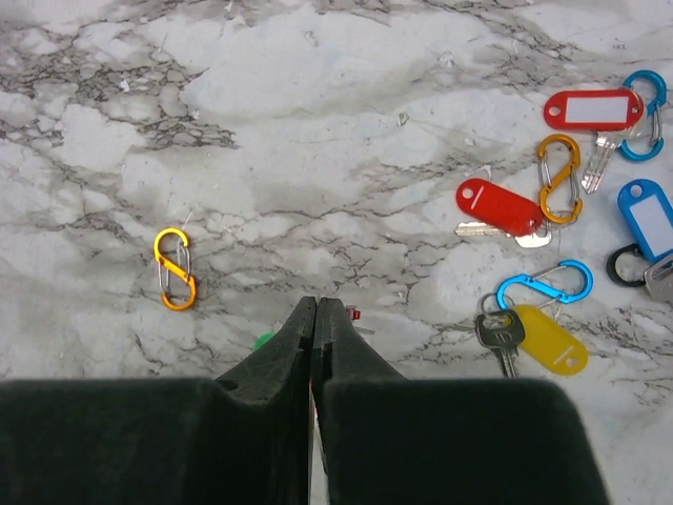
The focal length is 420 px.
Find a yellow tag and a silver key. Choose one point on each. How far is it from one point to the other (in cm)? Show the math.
Yellow tag: pixel (550, 344), depth ~ 21.8 cm
Silver key: pixel (473, 228), depth ~ 23.6 cm
Difference across the image ~ 7.2 cm
Depth difference = 23.6 - 21.8 = 1.8 cm
Straight-line distance = sqrt(difference across the image**2 + depth difference**2) = sqrt(7.2**2 + 1.8**2) = 7.4 cm
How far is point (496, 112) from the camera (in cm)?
24.1
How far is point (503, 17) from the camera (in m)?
0.247
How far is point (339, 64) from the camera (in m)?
0.256
